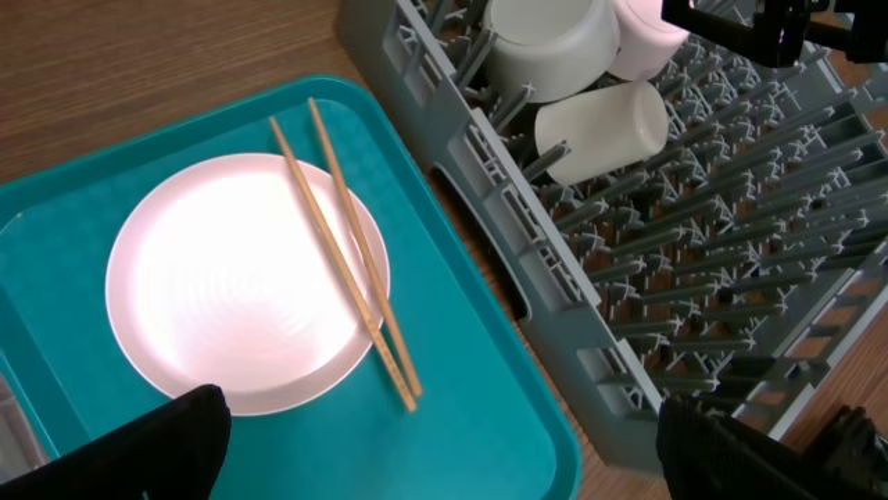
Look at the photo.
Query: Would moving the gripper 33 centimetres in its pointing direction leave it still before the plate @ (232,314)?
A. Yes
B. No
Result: B. No
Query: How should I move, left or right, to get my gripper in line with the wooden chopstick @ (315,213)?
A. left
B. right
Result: A. left
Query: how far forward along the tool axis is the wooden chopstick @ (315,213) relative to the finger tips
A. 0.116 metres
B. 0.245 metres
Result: B. 0.245 metres
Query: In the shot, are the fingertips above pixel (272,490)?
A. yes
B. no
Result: A. yes
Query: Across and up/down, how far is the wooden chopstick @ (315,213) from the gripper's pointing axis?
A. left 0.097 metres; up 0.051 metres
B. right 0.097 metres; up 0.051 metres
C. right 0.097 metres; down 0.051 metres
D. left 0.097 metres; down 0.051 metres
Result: D. left 0.097 metres; down 0.051 metres
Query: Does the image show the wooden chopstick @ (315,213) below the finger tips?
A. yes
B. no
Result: B. no
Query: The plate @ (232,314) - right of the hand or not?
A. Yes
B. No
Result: B. No
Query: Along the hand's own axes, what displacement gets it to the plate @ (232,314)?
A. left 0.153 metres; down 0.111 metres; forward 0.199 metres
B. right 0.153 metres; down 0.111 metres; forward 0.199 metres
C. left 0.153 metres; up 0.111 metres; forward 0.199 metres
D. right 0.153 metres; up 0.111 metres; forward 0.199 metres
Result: A. left 0.153 metres; down 0.111 metres; forward 0.199 metres
